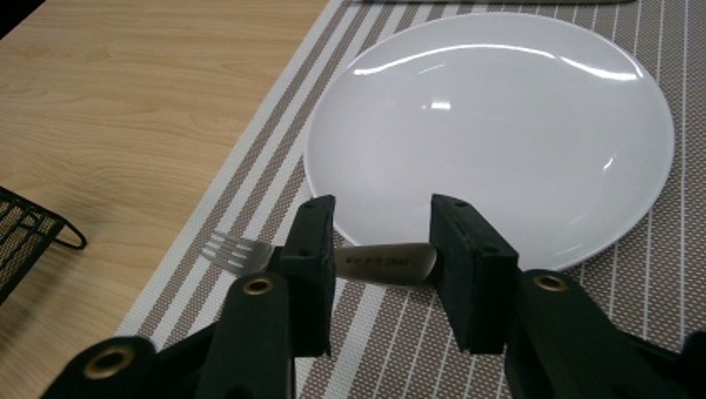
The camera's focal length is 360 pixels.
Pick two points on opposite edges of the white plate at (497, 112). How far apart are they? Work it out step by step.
Real span ≈ 19.7 cm
Edges: (315, 110), (669, 163)
Span in the image = √((669 − 315)² + (163 − 110)²) = 358 px
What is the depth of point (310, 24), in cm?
33.8
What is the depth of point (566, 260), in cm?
16.1
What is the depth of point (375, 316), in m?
0.187
